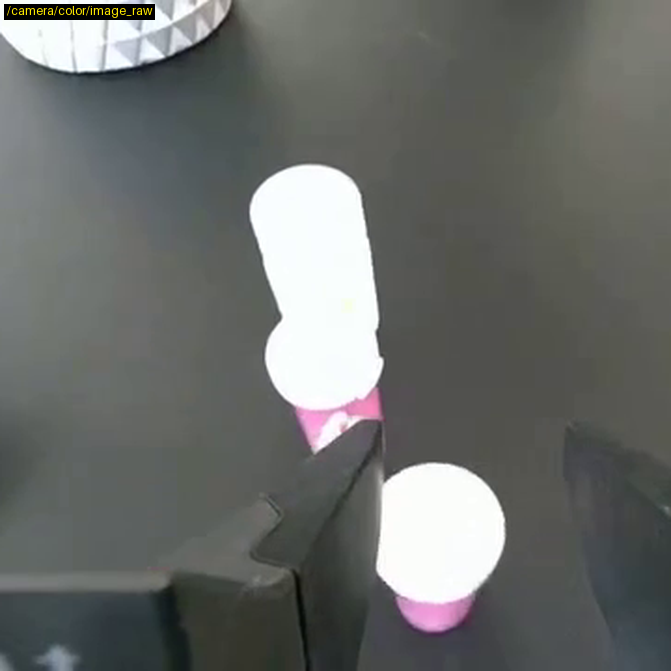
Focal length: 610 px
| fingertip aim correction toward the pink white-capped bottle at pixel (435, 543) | 0.007 m to the left and 0.022 m down |
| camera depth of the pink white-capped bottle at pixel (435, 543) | 0.117 m |
